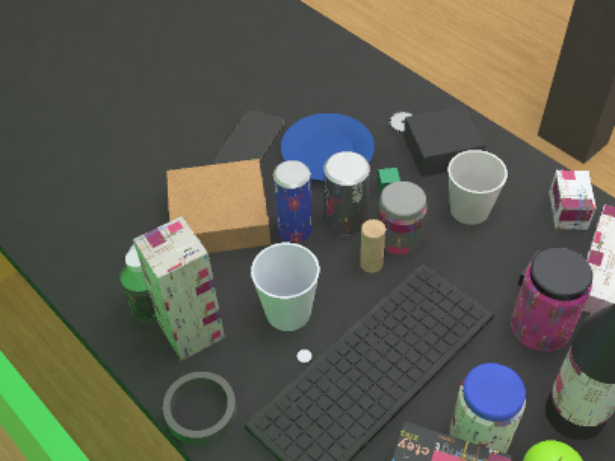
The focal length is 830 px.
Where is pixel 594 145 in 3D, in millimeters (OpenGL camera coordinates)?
(853, 251, -2506)

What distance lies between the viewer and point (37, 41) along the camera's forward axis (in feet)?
5.199

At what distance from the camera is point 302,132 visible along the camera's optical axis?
140.0 cm

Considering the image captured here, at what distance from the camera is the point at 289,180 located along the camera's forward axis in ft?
3.832

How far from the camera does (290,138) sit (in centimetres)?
138.8

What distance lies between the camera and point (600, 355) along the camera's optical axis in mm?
918

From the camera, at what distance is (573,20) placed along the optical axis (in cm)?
226.5

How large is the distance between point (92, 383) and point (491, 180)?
127.3cm

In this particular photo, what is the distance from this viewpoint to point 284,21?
1.601 metres

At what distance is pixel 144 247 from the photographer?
1017 mm

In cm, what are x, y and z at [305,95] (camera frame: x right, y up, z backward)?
(-0.3, 23.7, -147.0)

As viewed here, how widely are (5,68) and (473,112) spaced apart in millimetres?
861

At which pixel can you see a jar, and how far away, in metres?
(552, 298), 1.047 metres

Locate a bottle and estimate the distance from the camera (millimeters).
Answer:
(603,360), 918 millimeters
